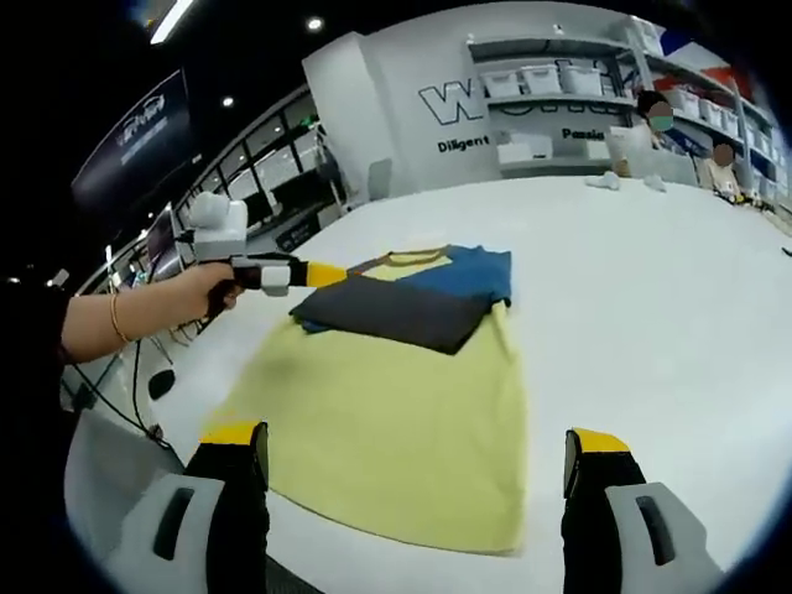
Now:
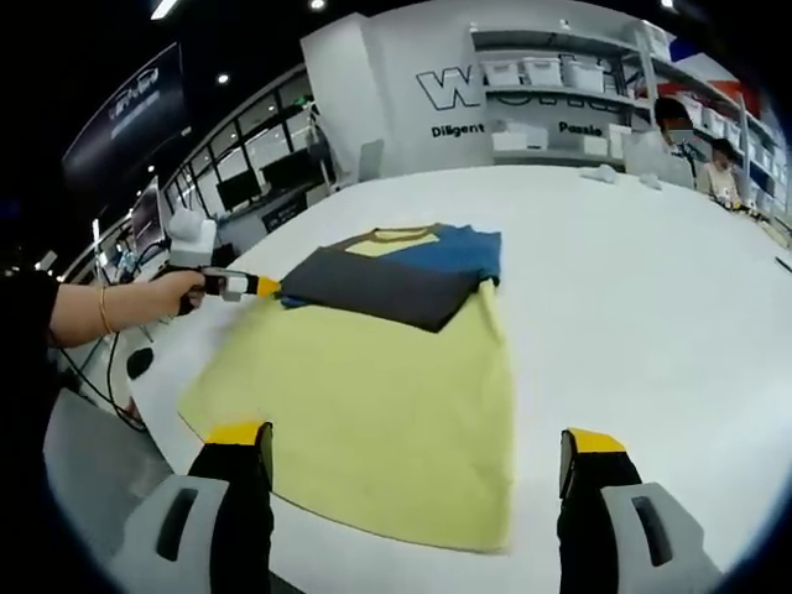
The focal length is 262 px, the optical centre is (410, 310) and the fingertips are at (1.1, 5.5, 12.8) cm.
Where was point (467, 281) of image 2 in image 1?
[480, 304]
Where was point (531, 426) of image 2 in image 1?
[541, 437]
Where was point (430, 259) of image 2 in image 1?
[444, 282]
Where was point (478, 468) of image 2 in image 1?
[491, 479]
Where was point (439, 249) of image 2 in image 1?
[453, 271]
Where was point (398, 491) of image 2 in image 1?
[416, 500]
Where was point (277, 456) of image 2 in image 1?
[285, 461]
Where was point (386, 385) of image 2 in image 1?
[407, 405]
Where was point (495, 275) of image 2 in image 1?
[507, 297]
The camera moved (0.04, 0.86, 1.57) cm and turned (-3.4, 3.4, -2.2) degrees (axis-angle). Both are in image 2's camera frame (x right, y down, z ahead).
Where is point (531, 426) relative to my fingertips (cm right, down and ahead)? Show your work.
Match in image 1: (541, 437)
Lens distortion: too large to triangulate
Depth by eye ≈ 14.9 cm
Right of the camera ≈ 8.1 cm
Down from the camera ≈ 7.8 cm
Offset = (right, down, depth) - fingertips = (8.1, 7.8, 14.9) - (1.1, 5.5, 12.8) = (7.0, 2.3, 2.1) cm
Between the fingers? no
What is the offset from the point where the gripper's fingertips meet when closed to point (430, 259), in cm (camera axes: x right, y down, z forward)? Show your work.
Match in image 1: (444, 282)
Lens distortion: small
With the camera's turn undone = (444, 282) rotated by (3.4, -3.4, 2.2) degrees = (430, 267)
Shift in y = 267 - 259 = 8 px, too small to triangulate
Depth by eye ≈ 33.8 cm
Right of the camera = (x - centre x) × depth / focal length = (430 - 410) × 33.8 / 262 = 2.6 cm
Down from the camera = (y - centre y) × depth / focal length = (259 - 310) × 33.8 / 262 = -6.6 cm
Offset = (right, down, depth) - fingertips = (2.6, -6.6, 33.8) - (1.1, 5.5, 12.8) = (1.5, -12.1, 21.0) cm
Between the fingers? no
